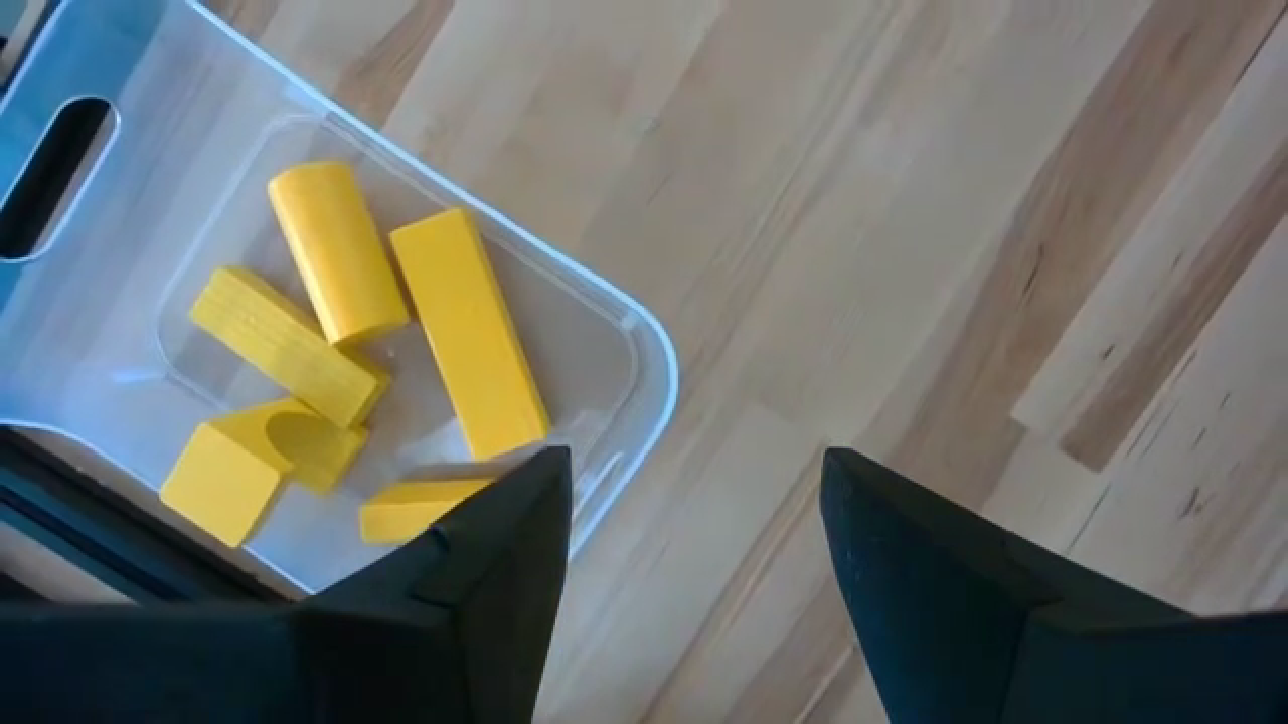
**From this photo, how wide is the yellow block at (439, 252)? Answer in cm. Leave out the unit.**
3.0

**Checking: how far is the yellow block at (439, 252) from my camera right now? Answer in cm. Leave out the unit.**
23.7

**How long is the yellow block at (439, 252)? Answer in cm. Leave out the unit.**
8.9

